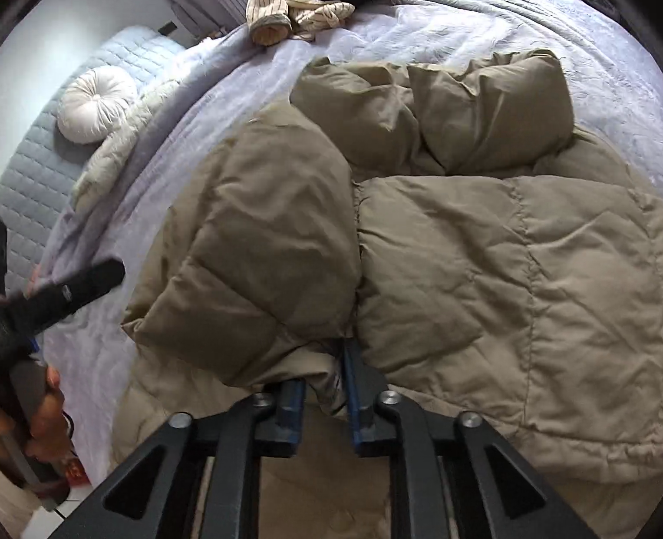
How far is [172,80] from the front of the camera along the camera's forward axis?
529 mm

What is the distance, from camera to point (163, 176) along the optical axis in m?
0.441

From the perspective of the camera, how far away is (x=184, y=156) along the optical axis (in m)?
0.430

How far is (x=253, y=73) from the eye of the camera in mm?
461

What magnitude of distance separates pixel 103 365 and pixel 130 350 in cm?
12.2

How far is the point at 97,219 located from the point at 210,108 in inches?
14.47

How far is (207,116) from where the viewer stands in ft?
1.504

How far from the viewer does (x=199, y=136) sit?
438mm

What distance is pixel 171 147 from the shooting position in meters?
0.475

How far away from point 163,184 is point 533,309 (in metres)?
0.569

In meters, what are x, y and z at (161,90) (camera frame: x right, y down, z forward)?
(-0.469, -0.515, 0.511)

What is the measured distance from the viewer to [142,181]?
47.7 cm

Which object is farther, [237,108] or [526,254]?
[237,108]

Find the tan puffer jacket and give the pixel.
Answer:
(459, 263)

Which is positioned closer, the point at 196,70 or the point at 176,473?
the point at 176,473

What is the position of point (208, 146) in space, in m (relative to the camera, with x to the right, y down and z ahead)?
(-0.215, -0.221, 0.401)

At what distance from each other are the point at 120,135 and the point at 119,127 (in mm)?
58
